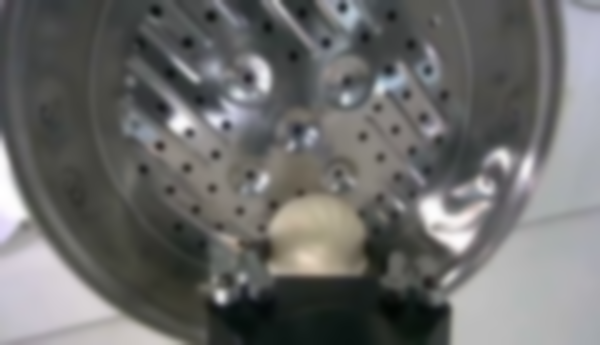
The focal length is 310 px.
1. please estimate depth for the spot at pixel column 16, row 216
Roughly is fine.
Roughly 346 mm from the viewpoint.
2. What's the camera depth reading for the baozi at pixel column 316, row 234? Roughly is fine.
The depth is 222 mm.
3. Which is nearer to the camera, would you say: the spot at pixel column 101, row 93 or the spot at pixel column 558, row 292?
The spot at pixel column 101, row 93 is closest.
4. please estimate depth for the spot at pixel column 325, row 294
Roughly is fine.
Its depth is about 146 mm.
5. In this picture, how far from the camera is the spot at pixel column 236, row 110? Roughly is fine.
It's about 224 mm away.
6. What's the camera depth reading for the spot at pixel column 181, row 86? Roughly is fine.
The depth is 212 mm.
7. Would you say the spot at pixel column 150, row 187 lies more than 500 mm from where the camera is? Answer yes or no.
No
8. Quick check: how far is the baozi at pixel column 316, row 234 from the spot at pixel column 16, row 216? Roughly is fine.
Estimated: 358 mm.
